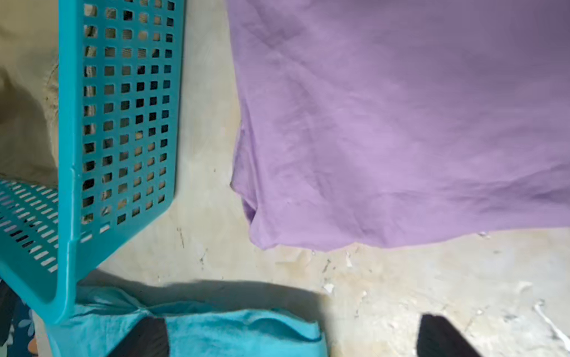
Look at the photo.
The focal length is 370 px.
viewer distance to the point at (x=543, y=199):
0.170 m
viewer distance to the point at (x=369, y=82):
0.179 m
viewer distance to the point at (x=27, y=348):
0.604 m
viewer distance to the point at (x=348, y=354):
0.244 m
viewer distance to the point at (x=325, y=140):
0.197 m
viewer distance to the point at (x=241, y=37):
0.220 m
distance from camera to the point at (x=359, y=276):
0.228 m
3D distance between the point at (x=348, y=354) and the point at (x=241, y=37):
0.191 m
